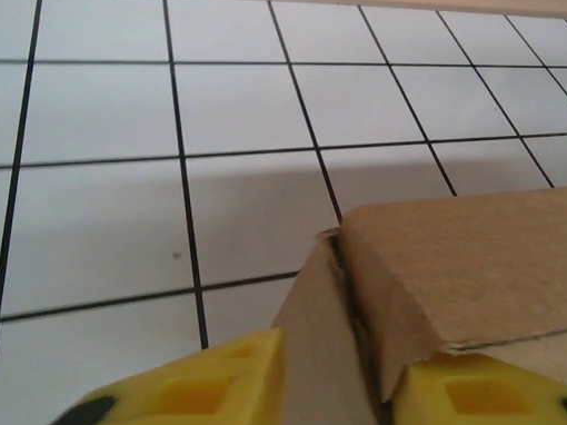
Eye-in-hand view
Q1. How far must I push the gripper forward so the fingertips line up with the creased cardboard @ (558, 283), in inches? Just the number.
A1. 0.3

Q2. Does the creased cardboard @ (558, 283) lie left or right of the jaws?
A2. right

